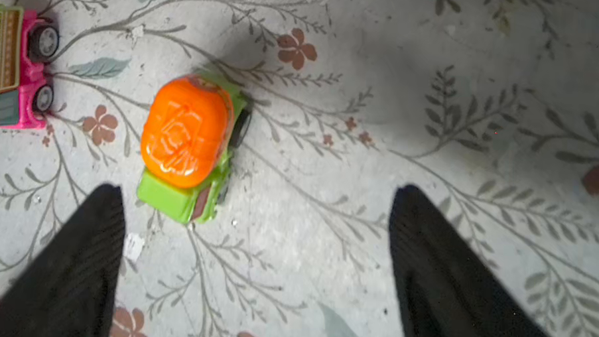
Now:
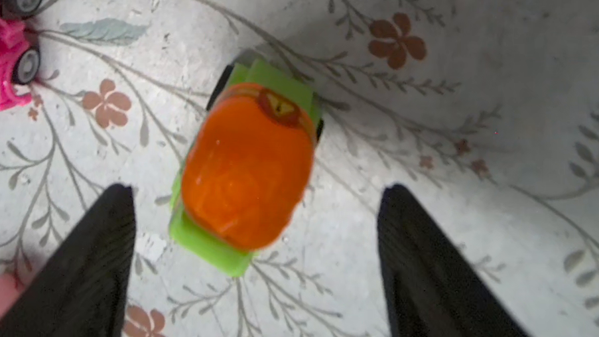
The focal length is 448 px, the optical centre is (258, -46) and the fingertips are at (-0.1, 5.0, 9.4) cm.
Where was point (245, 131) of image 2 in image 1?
[179, 97]
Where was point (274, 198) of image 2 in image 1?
[199, 138]
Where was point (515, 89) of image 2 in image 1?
[379, 73]
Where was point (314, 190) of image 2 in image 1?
[251, 174]
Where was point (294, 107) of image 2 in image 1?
[216, 85]
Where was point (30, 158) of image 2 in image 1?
[42, 180]
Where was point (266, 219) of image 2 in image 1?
[195, 155]
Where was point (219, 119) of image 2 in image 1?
[162, 93]
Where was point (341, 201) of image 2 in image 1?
[272, 182]
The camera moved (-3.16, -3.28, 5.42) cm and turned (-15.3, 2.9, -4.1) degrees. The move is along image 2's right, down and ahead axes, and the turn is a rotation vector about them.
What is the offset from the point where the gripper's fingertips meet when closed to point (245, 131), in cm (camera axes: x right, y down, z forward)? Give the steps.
In image 1: (179, 97)
Lens distortion: small
Without the rotation = (179, 97) rotated by (15.3, -2.9, 4.1) degrees = (154, -33)
Parallax in y = -33 - 131 = -164 px
Pixels from centre = -33 - (-46) = 13 px
Depth = (focal length * move down - pixels from centre * move ahead) / parallax = (448 * (-3.28) - 13 * 5.42) / (-164) = (-1469.44 - 70.46) / (-164) = -1539.9 / (-164) = 9.4 cm
Right of the camera: about -0.3 cm
Down from the camera: about 3.5 cm
Offset = (right, down, depth) - fingertips = (-0.3, 3.5, 9.4) - (-0.1, 5.0, 9.4) = (-0.2, -1.5, 0.0) cm
Between the fingers? maybe
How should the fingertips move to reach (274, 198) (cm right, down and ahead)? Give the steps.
In image 1: (199, 138)
Lens distortion: small
Without the rotation = (199, 138) rotated by (15.3, -2.9, 4.1) degrees = (172, 5)
Parallax in y = 5 - 198 = -193 px
Pixels from centre = 5 - (-46) = 51 px
Depth = (focal length * move down - pixels from centre * move ahead) / parallax = (448 * (-3.28) - 51 * 5.42) / (-193) = (-1469.44 - 276.42) / (-193) = -1745.86 / (-193) = 9.0 cm
Right of the camera: about 0.3 cm
Down from the camera: about 4.6 cm
Offset = (right, down, depth) - fingertips = (0.3, 4.6, 9.0) - (-0.1, 5.0, 9.4) = (0.4, -0.4, -0.4) cm
Between the fingers? yes
